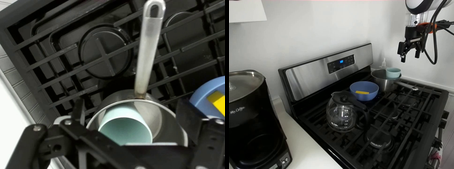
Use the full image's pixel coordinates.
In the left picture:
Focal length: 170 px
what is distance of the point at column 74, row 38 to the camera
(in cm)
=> About 39.5 centimetres.
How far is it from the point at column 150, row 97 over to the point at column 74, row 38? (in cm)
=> About 21.5 centimetres.
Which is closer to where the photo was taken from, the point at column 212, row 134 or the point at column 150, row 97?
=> The point at column 212, row 134.
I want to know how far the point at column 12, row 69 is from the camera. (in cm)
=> About 47.7 centimetres.
